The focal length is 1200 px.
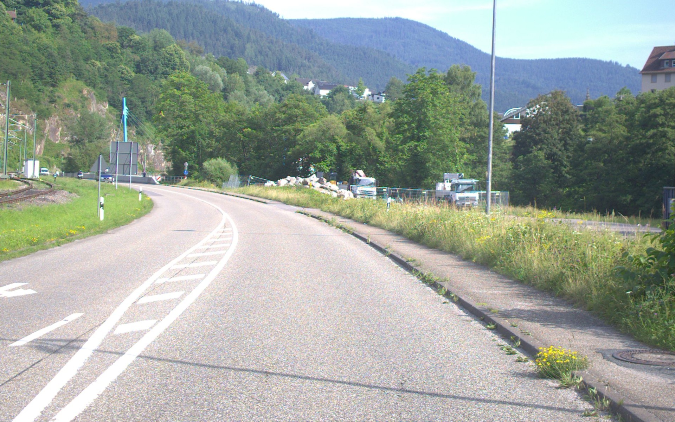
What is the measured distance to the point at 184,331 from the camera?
12955 mm

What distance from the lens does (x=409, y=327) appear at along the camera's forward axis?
13450mm

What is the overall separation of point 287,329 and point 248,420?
5.18 m

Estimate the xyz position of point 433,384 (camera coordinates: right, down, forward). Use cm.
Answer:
(79, 142, 968)

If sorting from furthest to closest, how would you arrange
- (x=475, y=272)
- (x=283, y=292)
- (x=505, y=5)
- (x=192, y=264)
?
(x=505, y=5) > (x=192, y=264) > (x=475, y=272) > (x=283, y=292)

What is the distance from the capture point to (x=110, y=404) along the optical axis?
860 cm

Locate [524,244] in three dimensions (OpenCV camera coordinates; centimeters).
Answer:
(334, 65, 2124)

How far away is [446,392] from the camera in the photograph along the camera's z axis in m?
9.22

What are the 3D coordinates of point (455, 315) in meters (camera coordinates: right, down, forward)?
(1.47, 1.32, 14.71)

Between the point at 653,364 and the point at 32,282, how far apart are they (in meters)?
11.9

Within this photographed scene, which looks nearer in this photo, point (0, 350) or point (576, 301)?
point (0, 350)

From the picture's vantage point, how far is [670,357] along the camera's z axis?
416 inches

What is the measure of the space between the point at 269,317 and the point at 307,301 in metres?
2.12

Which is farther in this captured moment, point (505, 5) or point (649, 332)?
point (505, 5)

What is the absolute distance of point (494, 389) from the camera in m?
9.40

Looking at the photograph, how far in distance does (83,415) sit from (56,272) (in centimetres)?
1406

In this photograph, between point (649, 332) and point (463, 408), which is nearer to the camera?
point (463, 408)

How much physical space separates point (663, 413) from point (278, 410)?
2.62 m

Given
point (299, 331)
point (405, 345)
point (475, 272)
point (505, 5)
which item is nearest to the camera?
point (405, 345)

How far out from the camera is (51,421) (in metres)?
7.84

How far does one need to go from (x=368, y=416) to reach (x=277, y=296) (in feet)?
29.4

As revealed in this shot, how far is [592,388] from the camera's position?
28.4ft

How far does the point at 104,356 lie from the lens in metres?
10.9
